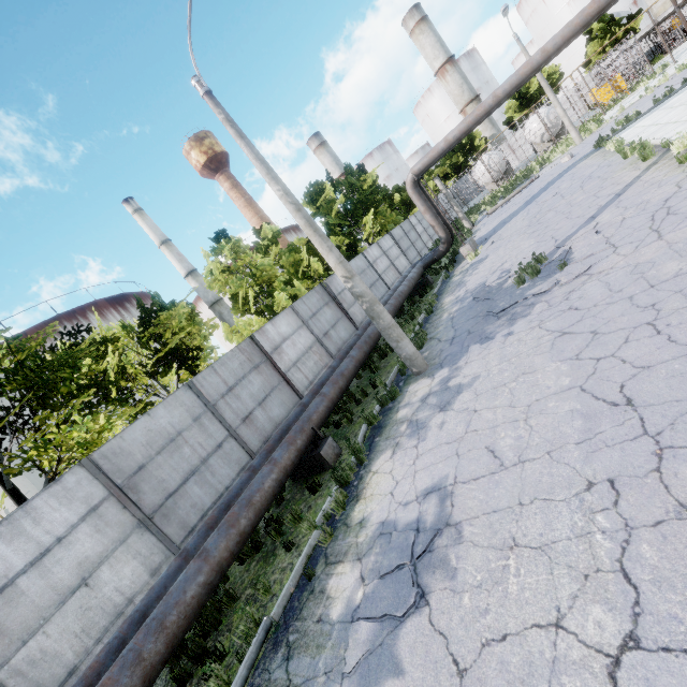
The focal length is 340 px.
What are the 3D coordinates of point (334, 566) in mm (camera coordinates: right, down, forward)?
(-138, 3371, 5199)

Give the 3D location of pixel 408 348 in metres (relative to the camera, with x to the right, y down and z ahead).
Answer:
(1.71, 0.13, 9.02)

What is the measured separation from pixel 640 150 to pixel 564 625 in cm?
1595

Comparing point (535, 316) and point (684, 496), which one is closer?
point (684, 496)

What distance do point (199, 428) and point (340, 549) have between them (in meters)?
5.47

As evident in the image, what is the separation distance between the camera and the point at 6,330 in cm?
872

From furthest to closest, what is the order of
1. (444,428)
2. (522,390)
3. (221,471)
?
(221,471)
(444,428)
(522,390)

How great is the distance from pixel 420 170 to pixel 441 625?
1794cm

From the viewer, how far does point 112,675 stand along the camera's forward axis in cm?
426

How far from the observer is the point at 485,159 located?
37938 millimetres

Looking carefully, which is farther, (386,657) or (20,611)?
(20,611)

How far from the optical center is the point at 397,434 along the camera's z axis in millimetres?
7289

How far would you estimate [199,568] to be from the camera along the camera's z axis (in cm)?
532

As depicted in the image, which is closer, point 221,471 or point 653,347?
point 653,347

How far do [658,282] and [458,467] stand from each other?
14.7ft

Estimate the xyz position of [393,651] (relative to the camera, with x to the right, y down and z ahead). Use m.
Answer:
(0.51, 3.17, 3.54)

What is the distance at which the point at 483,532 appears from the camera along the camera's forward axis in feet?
13.0

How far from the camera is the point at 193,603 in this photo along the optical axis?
5.02m

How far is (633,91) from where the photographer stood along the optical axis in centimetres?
2797

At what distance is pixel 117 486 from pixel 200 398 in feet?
9.12

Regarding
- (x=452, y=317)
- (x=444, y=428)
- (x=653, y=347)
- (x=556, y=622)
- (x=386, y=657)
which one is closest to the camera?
(x=556, y=622)

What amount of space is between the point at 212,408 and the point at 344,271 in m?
5.30

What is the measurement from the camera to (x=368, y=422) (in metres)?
8.48
